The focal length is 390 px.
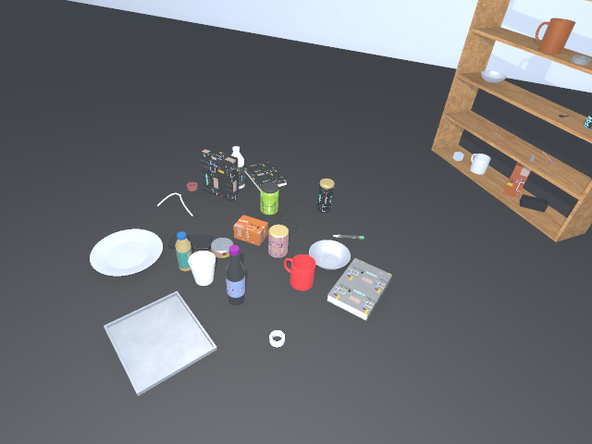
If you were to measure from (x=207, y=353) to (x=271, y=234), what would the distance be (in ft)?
1.55

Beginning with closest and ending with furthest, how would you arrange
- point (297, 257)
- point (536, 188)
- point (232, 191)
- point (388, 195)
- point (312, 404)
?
1. point (312, 404)
2. point (297, 257)
3. point (232, 191)
4. point (388, 195)
5. point (536, 188)

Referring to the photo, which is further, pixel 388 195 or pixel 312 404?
pixel 388 195

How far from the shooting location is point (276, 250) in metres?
1.45

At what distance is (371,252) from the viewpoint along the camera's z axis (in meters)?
1.53

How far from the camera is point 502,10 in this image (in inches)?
72.62

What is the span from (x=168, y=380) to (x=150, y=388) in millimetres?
50

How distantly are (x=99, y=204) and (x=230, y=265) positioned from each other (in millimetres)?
818

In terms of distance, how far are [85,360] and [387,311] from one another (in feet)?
3.06

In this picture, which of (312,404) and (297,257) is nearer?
(312,404)

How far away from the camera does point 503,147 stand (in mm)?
1827

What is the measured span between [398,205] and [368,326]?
2.361 ft

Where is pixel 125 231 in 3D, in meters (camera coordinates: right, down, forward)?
(-0.662, 0.038, 1.508)

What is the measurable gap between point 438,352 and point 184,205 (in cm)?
114.5

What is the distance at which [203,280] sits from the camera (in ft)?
4.35

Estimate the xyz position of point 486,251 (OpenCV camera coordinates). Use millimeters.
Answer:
(776, 119, 1586)

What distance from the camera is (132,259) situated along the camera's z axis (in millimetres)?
1418

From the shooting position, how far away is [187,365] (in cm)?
110.5

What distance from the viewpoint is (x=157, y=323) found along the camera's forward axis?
3.981ft

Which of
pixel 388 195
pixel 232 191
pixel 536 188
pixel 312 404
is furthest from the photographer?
pixel 536 188

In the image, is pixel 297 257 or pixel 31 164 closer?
pixel 297 257

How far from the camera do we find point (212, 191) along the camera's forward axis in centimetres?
176.5

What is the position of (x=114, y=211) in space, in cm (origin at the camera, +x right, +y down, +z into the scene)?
(-76.4, -4.5, 163.3)
